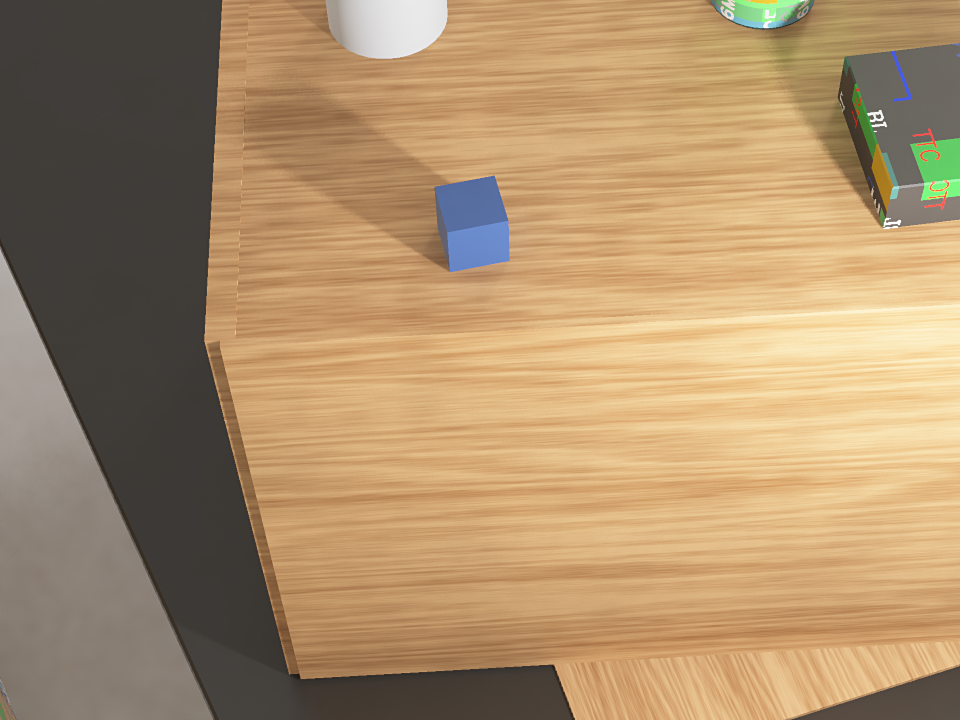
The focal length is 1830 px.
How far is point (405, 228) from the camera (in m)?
0.836
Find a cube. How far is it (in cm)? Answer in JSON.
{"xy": [472, 223], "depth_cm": 80.0}
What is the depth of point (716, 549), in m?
0.959
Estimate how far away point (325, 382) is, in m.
0.824
